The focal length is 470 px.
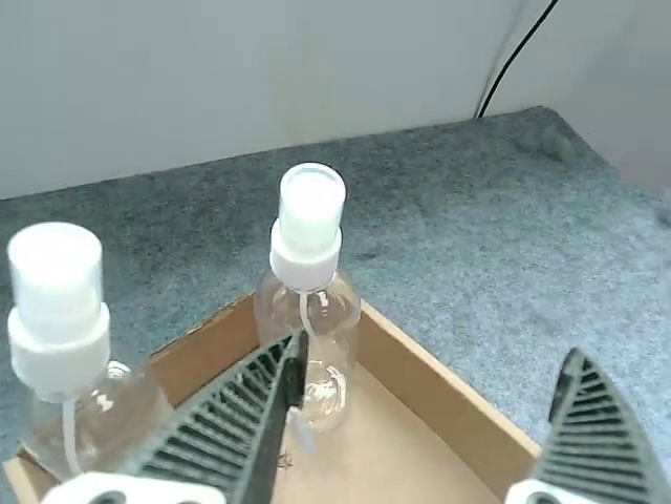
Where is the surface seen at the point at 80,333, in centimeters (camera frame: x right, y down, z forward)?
(-6.6, 2.0, 11.8)

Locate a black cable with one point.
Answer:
(514, 54)

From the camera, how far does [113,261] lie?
0.983ft

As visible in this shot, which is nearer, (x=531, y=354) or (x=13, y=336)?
(x=13, y=336)

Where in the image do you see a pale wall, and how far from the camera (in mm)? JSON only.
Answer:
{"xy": [211, 74], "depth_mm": 331}

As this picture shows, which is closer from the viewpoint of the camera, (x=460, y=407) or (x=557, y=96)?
(x=460, y=407)

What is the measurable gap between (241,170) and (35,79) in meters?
0.142

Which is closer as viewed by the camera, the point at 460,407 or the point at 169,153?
the point at 460,407

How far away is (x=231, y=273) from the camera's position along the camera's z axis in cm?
30.2

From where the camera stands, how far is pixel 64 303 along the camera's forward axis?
110 mm

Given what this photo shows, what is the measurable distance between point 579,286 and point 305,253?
0.780 feet

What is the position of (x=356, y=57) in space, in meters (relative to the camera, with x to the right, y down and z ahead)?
(0.007, -0.151, 0.365)

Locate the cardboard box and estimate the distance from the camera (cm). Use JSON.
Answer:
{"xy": [446, 397], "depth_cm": 21.8}

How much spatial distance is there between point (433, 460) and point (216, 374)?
11.5 centimetres

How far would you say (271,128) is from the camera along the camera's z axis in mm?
380

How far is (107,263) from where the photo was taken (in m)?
0.299

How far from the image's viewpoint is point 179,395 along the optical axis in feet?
0.759

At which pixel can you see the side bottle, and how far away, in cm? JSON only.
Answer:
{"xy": [66, 392], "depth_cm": 12.9}

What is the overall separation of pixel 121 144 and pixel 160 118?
0.112 feet

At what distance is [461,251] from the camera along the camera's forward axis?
0.331 m

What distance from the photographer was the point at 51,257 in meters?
0.107
